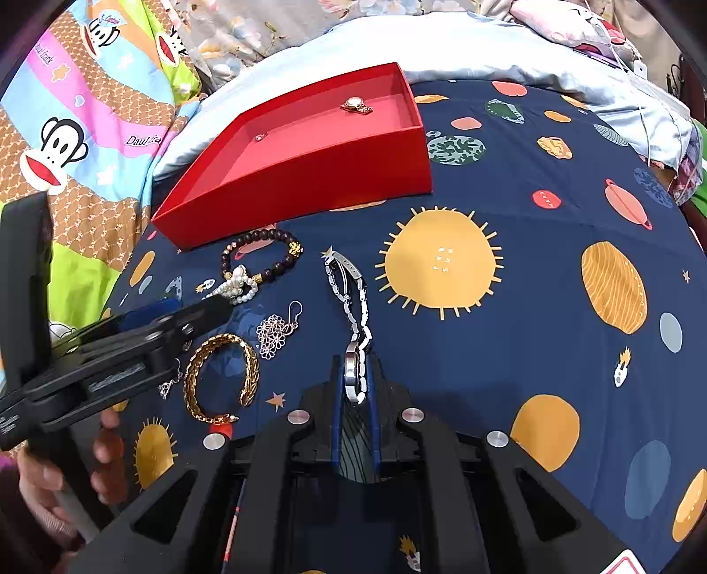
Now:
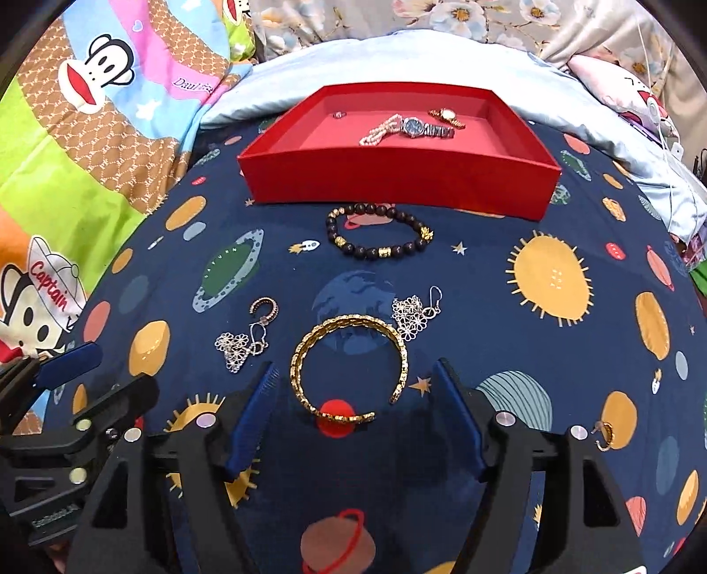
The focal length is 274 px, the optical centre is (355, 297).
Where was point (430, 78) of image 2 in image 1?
[345, 70]
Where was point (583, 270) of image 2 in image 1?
[489, 238]
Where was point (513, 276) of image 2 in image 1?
[383, 270]
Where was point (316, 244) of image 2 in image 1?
[212, 282]
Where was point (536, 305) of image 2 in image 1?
[408, 299]
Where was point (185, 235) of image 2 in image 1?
[140, 289]
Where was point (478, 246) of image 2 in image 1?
[349, 245]
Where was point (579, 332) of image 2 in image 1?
[474, 321]
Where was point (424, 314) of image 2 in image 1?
[283, 331]
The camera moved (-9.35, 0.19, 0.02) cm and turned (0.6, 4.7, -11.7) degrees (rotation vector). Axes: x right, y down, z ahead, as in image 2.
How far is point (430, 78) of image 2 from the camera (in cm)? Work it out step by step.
Match in image 1: (345, 70)
Lens distortion: too large to triangulate
Depth ≈ 33.4 cm
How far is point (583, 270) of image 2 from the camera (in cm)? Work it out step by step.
Match in image 1: (489, 238)
Lens distortion: too large to triangulate
Depth ≈ 14.4 cm
